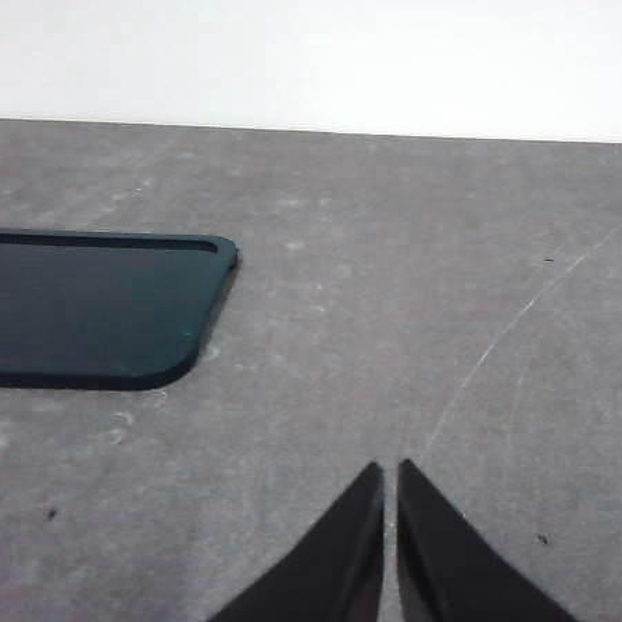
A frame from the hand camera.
How far away along the pointing direction is the black tray seen at (59, 307) from the gripper fingertips?
a) 51.0 centimetres
b) 25.0 centimetres
c) 212.1 centimetres
d) 104.0 centimetres
b) 25.0 centimetres
what's the side-to-side gap from the fingers to the black tray seen at (59, 307)
a) 19.5 centimetres right
b) 19.5 centimetres left
b) 19.5 centimetres left
